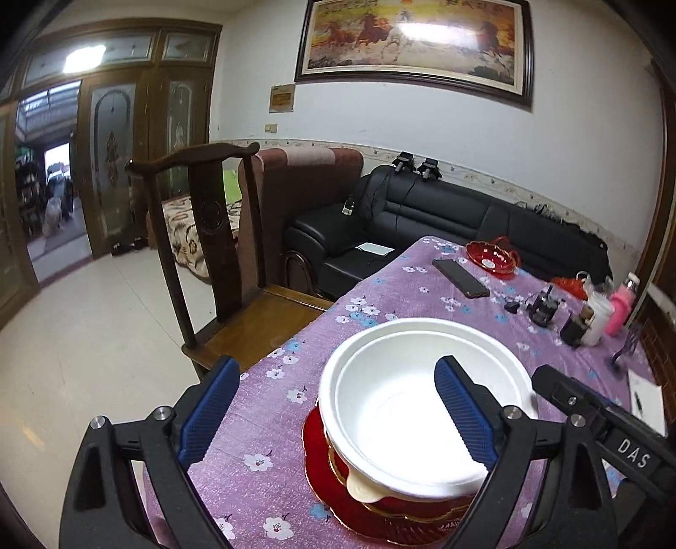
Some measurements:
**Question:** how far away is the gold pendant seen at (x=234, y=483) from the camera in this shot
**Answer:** No gold pendant visible

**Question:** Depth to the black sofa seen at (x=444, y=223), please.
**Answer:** 144.1 cm

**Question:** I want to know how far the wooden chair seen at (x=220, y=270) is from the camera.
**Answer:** 68.6 cm

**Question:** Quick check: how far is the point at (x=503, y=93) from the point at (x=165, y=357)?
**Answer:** 257.3 cm

